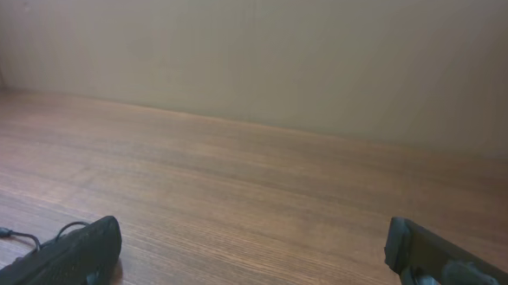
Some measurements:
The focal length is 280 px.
how much left or right till im lined up with the small plug seen at <2, 232>
(A) 0.308 m to the left
(B) 0.308 m to the right
(A) 0.308 m to the left
How much reach is still needed along the approach axis to get level with the small plug seen at <2, 232>?
(A) 0.178 m
(B) 0.113 m
(A) 0.178 m
